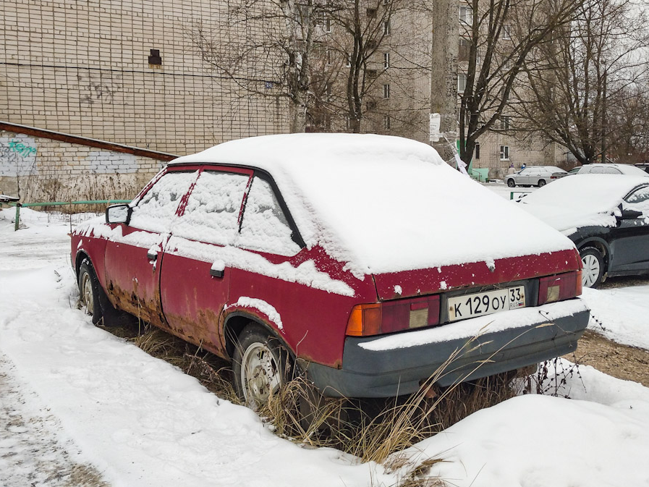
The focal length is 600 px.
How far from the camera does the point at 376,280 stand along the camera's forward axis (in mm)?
2672

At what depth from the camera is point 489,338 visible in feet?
9.77

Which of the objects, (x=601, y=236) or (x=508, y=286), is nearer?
(x=508, y=286)

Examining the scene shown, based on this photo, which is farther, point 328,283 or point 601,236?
point 601,236

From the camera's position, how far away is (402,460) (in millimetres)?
2673

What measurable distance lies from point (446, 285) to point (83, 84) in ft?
51.9

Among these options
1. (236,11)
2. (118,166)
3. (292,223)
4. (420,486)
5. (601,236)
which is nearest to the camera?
(420,486)

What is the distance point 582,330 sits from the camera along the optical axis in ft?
11.3

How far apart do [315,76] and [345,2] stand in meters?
7.16

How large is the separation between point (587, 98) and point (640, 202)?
14.0m

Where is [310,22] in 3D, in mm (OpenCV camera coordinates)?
(-312, -4766, 12674)

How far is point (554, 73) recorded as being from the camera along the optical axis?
19.4 m

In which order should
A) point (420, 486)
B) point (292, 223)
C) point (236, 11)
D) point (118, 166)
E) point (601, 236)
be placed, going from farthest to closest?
1. point (118, 166)
2. point (236, 11)
3. point (601, 236)
4. point (292, 223)
5. point (420, 486)

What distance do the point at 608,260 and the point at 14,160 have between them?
1399 cm

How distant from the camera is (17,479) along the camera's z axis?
2708 millimetres

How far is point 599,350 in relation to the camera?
17.1ft

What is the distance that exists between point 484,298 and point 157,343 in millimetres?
2737

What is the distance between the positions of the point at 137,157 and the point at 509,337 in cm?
1494

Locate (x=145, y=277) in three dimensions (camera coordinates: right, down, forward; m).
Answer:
(-1.31, 0.25, 4.36)

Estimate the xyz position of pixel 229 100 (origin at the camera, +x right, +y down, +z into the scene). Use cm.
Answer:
(-290, -438, 1809)

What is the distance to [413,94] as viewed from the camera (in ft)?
112

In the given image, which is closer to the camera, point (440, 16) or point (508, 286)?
point (508, 286)

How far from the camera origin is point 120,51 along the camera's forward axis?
16.6 meters
